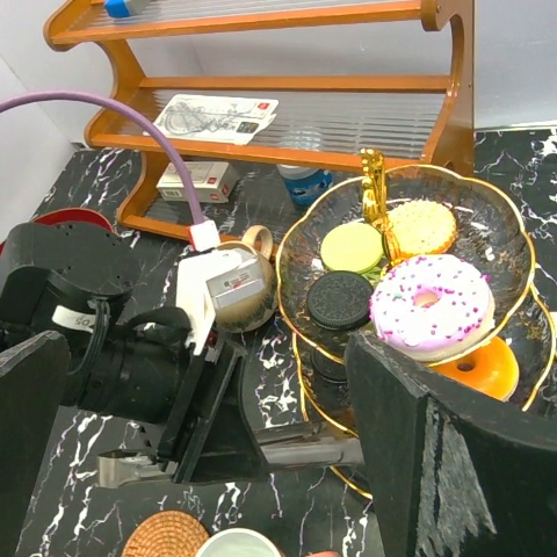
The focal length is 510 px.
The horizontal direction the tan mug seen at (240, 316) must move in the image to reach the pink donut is right.
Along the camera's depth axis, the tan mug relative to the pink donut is farther.
